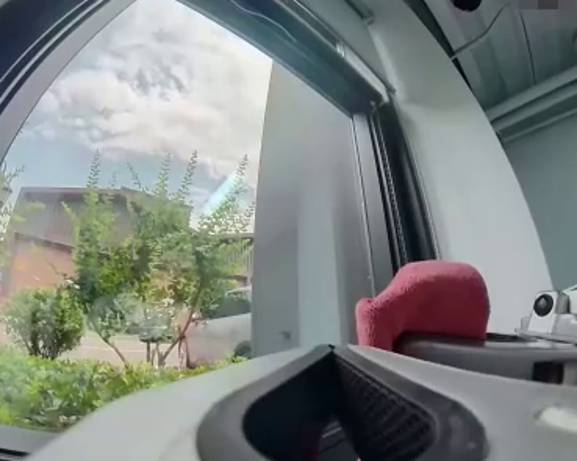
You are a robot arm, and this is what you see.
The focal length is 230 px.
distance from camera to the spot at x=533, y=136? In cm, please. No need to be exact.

120 cm, roughly.

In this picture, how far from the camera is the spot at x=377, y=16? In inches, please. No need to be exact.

The depth is 32 in.

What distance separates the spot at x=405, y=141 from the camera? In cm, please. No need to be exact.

Maybe 59 cm.

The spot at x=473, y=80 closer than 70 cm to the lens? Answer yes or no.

No.

